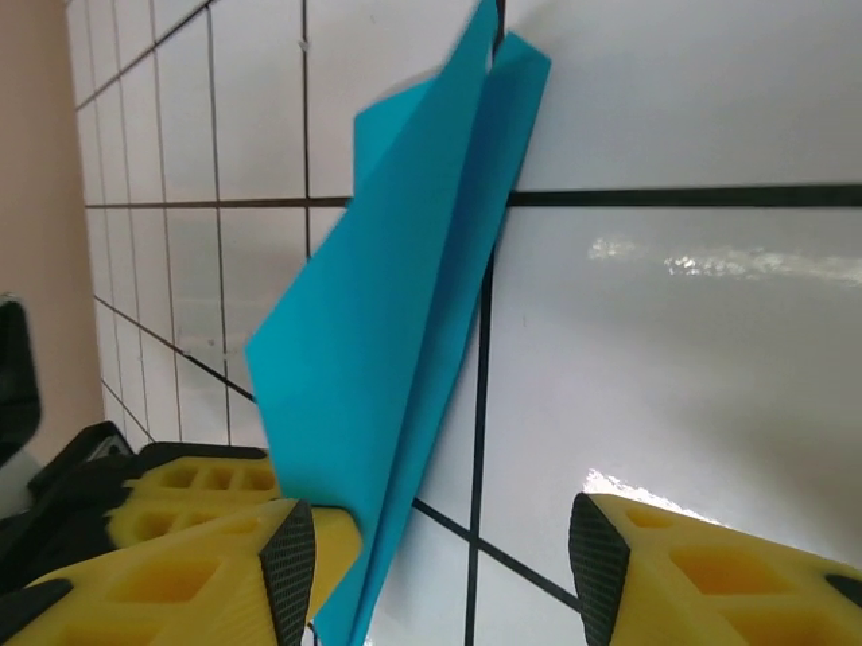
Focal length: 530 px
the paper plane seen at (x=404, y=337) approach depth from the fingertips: 5cm
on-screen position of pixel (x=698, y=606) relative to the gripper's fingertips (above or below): below
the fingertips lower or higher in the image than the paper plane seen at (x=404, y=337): lower
